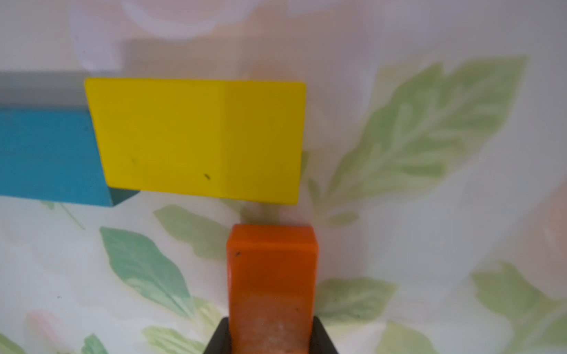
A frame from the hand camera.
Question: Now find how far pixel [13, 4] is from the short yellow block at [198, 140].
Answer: 2.8 inches

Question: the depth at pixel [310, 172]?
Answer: 3.0 inches

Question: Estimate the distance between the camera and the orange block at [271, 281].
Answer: 2.9 inches

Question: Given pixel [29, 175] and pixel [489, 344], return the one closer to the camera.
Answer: Pixel [29, 175]

